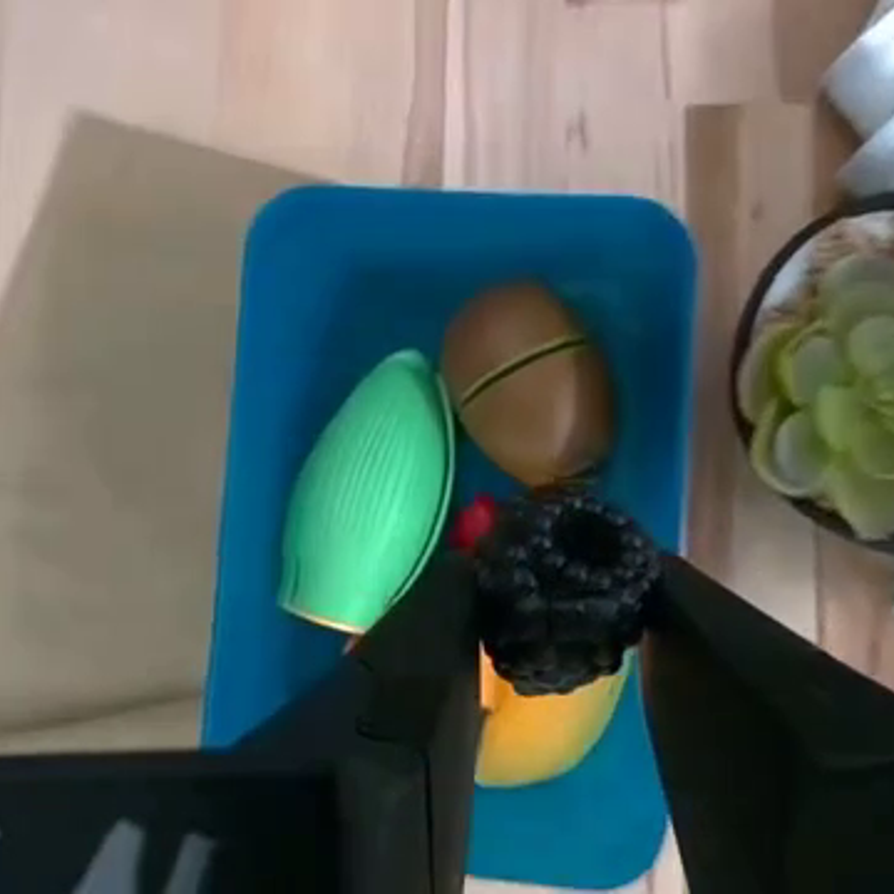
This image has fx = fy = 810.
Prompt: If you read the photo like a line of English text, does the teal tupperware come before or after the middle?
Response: before

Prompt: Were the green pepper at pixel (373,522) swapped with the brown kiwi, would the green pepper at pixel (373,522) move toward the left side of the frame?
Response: no

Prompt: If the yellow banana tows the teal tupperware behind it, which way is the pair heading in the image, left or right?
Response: right

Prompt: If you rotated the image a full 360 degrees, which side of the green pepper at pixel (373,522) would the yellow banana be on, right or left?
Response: right

